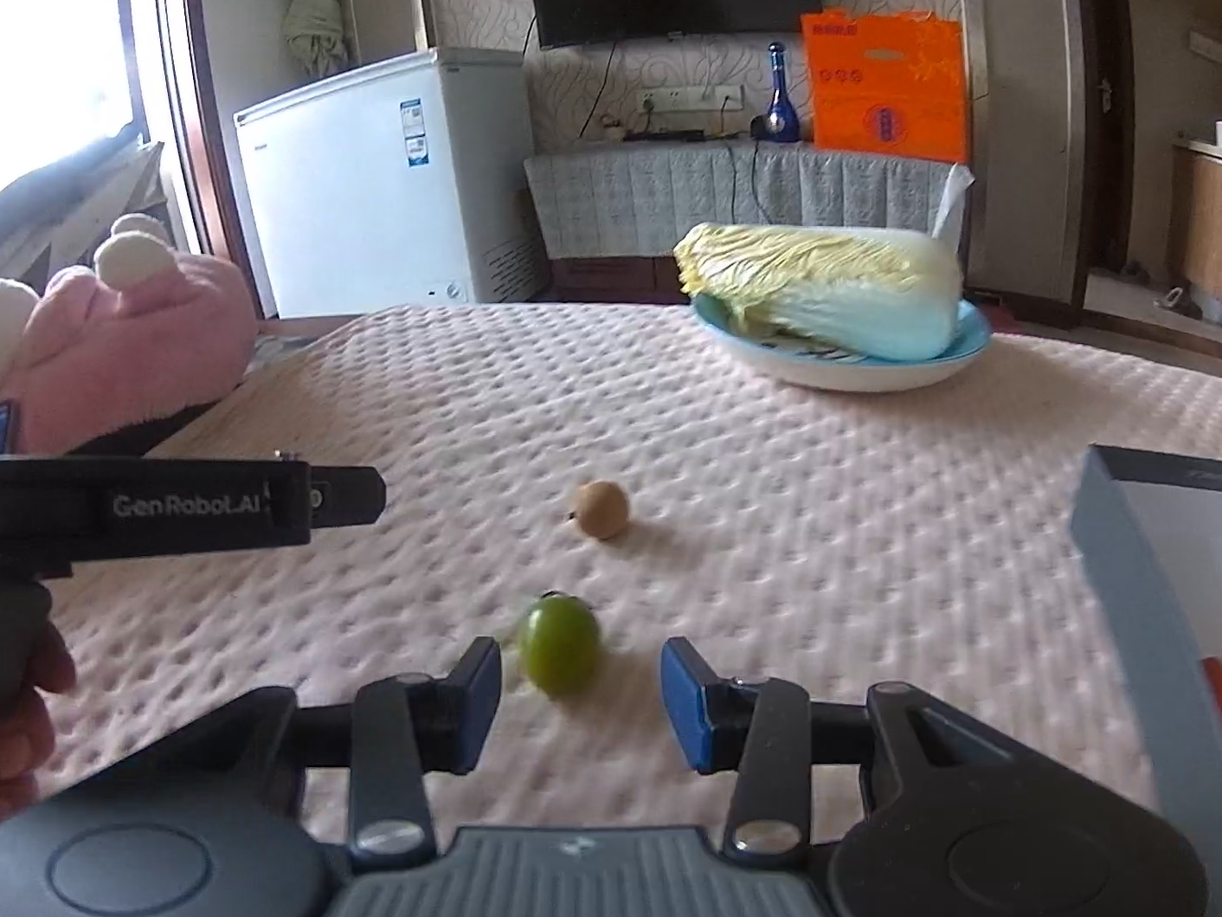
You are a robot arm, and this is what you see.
[request] Is less or more of the blue plate at pixel (848, 371) found on the photo's right half than on its left half?
[reply] More
[request] Suppose a bug flipped the camera feed horizontally. Would the pink plush toy then show up to the right or left of the napa cabbage?
[reply] Right
[request] An arm moving in from the image's left side grabs the first object it reaches horizontally. Which is it, the pink plush toy or the small brown fruit at pixel (603, 511)?
[reply] The pink plush toy
[request] If the small brown fruit at pixel (603, 511)'s image x-coordinate (increasing rightward) were mistakenly reported using the napa cabbage's, would the value be too small or too large?
[reply] Too large
[request] If the only one of the napa cabbage and the small green fruit at pixel (560, 643) left unmoved is the one nearest the lens, is the napa cabbage left unmoved?
[reply] No
